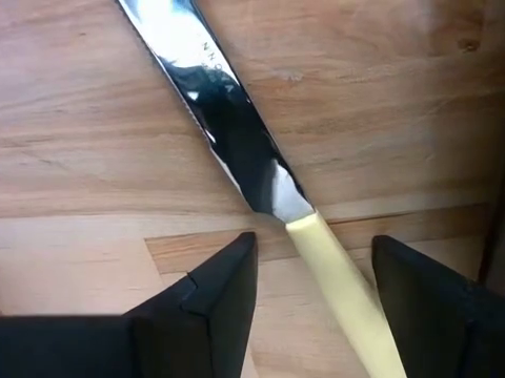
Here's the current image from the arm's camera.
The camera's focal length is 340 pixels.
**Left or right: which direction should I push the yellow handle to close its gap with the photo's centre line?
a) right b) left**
b) left

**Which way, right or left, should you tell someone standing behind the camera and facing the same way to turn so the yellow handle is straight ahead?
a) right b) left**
a) right

